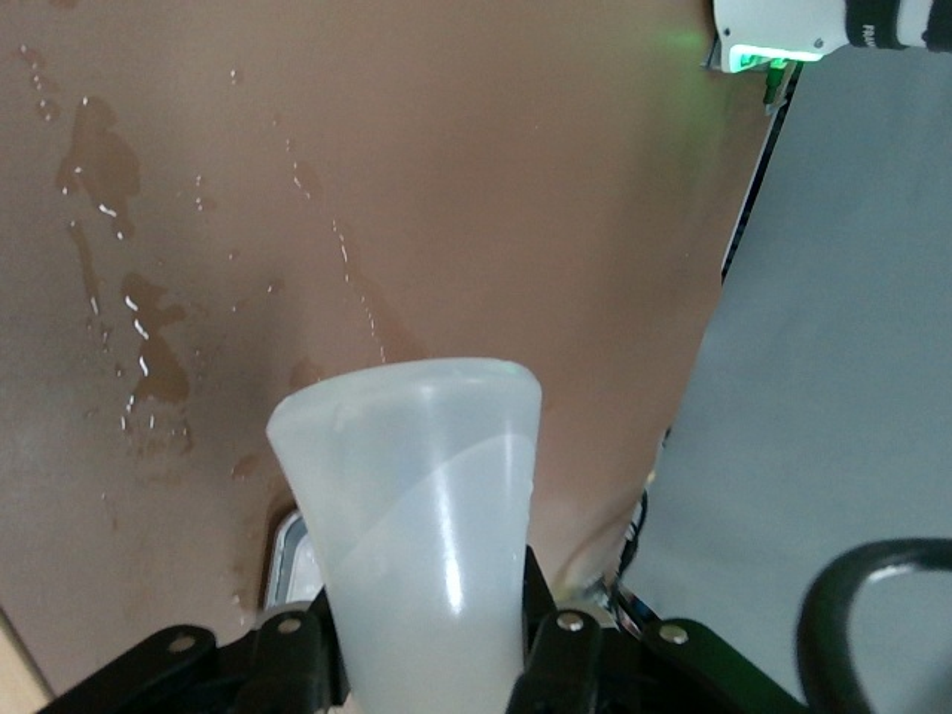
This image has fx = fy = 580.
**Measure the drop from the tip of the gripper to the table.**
24.0 cm

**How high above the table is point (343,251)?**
0.0 cm

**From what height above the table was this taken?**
31.8 cm

